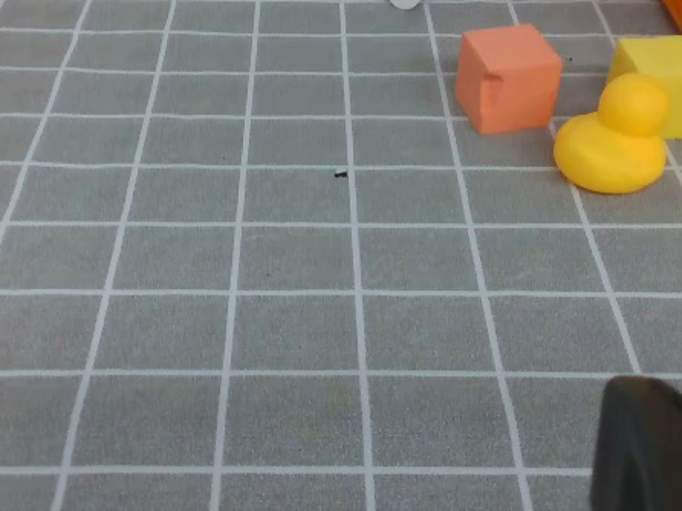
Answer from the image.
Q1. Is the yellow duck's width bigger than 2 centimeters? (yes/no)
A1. Yes.

